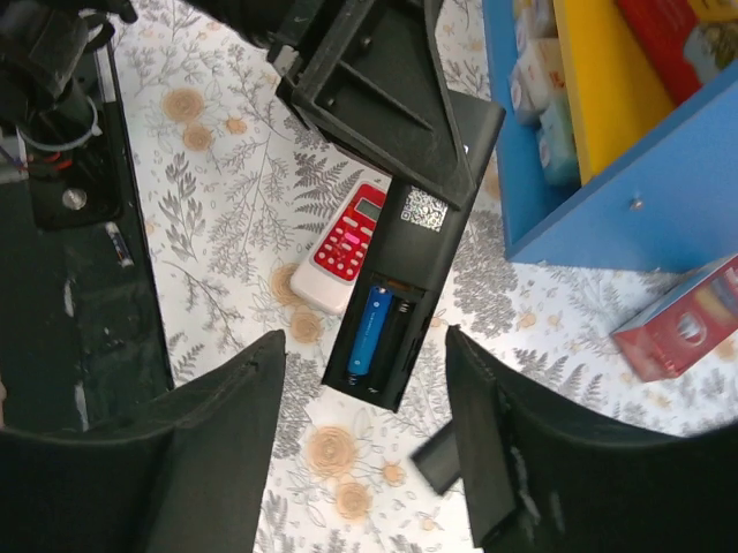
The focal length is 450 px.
Operator: How far is the spot at pixel (459,62) from me, looking through this camera? Report lengths in centimeters. Reply in plain English.
Robot: It's roughly 51.9 centimeters from the lens.
Operator: How far is the spot at pixel (158,74) from the spot at pixel (126,160)? Report lengths in centimeters. Reply in plain English.
Robot: Looks like 10.2 centimeters.
Operator: Is it the case that the spot at pixel (605,366) is closer to the camera than the spot at pixel (332,441)? Answer yes or no.
Robot: No.
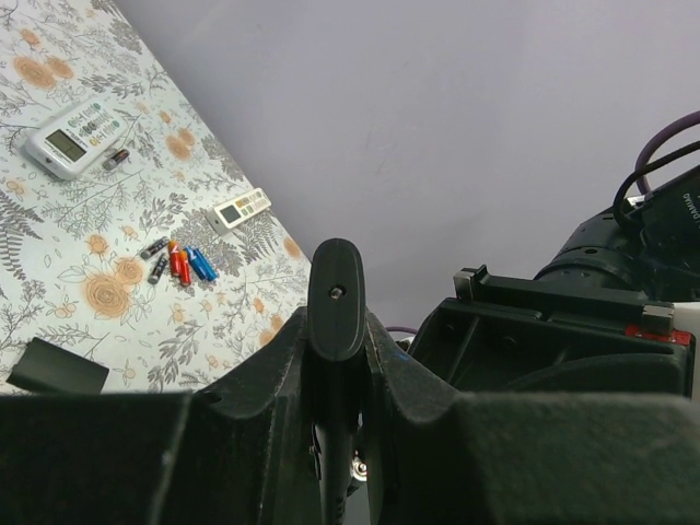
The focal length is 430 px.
Operator: How far is the spot at pixel (153,88) from me, looking through this camera? Report lengths in centimeters. Reply in plain English.
Robot: It's roughly 62.1 centimeters from the lens.
Operator: How far is the spot at pixel (351,359) from the spot at pixel (153,88)? Report lengths in centimeters. Reply in plain English.
Robot: Looks like 65.7 centimeters.
Operator: Is it the case that the spot at pixel (581,419) is closer to the camera than the spot at pixel (281,89)? Answer yes or no.
Robot: Yes.
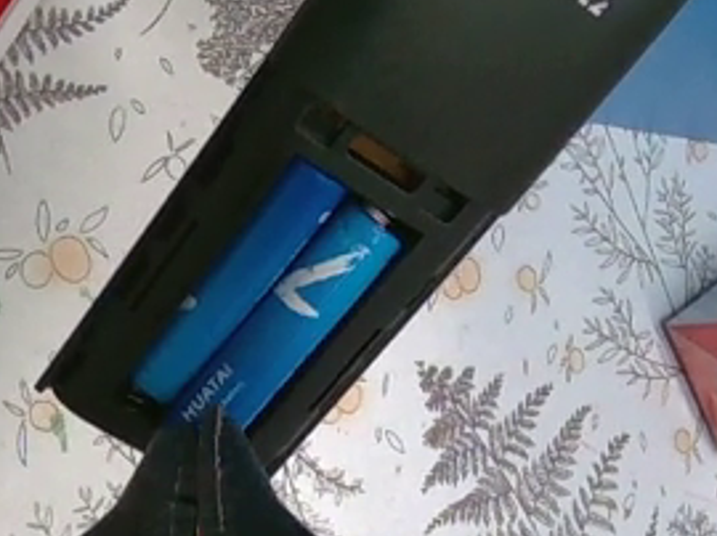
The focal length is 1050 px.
Operator: How far is the spot at pixel (689,457) from me, looking through this camera? Report lengths in centimeters. Reply in plain English.
Robot: It's roughly 38.8 centimeters from the lens.
Operator: How far is the spot at pixel (689,144) from the spot at pixel (699,513)? Report lengths in centimeters. Reply in plain English.
Robot: Looks like 13.4 centimeters.
Operator: Is it the case that the spot at pixel (195,333) is closer to the camera than the spot at pixel (558,165)? Answer yes or no.
Robot: Yes.
